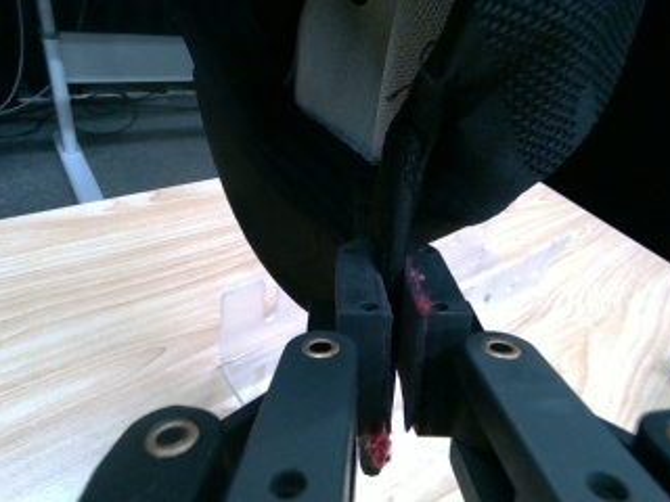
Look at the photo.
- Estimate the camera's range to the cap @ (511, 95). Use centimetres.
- From the viewpoint of this photo, the cap @ (511, 95) is 7.7 cm away.
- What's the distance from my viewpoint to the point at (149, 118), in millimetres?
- From the lens, the point at (149, 118) is about 1811 mm away.
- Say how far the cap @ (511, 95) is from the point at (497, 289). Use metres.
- As the crow flies, the cap @ (511, 95) to the point at (497, 289) is 0.306 m.
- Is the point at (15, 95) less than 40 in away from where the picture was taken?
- no
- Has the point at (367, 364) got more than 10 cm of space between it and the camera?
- no
